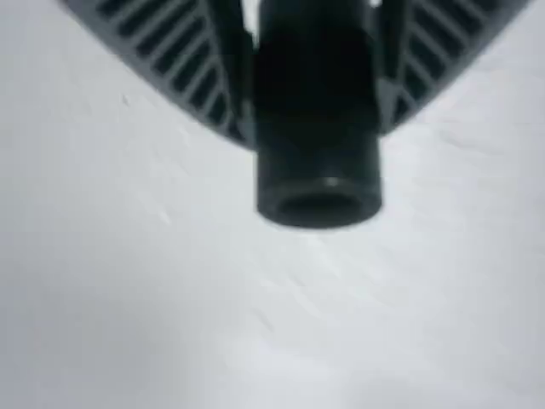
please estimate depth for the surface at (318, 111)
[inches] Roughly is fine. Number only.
3
